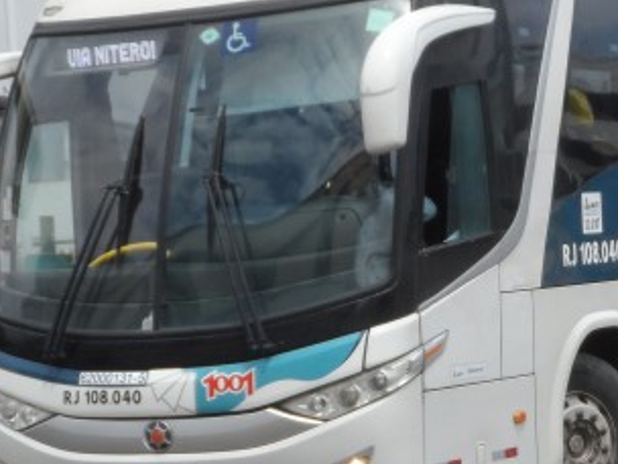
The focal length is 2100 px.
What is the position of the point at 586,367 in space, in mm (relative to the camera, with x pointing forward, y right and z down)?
(11888, 1579, 770)

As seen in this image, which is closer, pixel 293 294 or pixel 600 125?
pixel 293 294

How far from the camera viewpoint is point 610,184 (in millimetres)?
12173

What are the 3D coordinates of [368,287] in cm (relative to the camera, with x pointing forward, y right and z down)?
(1020, 29, 27)

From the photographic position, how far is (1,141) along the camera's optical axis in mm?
11432

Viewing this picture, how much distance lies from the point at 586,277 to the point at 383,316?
2.05m

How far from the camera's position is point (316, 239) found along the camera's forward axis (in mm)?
10264

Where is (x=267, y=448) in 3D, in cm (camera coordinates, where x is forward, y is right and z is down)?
(1022, -20, 105)

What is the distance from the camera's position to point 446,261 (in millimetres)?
10587

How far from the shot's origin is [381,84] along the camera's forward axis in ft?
31.4

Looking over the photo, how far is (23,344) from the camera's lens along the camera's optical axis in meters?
10.9

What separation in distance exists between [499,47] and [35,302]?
2.77 m

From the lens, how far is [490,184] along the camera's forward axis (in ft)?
36.0

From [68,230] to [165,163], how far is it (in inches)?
25.9

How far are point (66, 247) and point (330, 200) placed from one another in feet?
4.82

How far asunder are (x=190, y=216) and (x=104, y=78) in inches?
40.8

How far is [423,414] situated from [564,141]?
2.09 meters

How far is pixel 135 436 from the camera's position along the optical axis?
10488 mm

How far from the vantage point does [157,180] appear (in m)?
10.6
